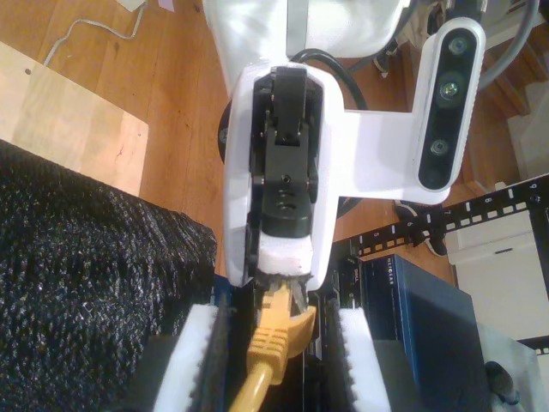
From where the camera stands, is point (491,300) or point (62,64) closer? Reply in plain English.
Point (62,64).
Which of these two is further from the camera: point (78,202), point (156,162)? Reply in plain English.
The more distant is point (156,162).
State how much farther from the camera point (510,310) is than point (390,249). Reply in plain English.
2.11 m farther.
does point (372,261) exceed 0.4 m in distance from the camera
Answer yes or no.
yes
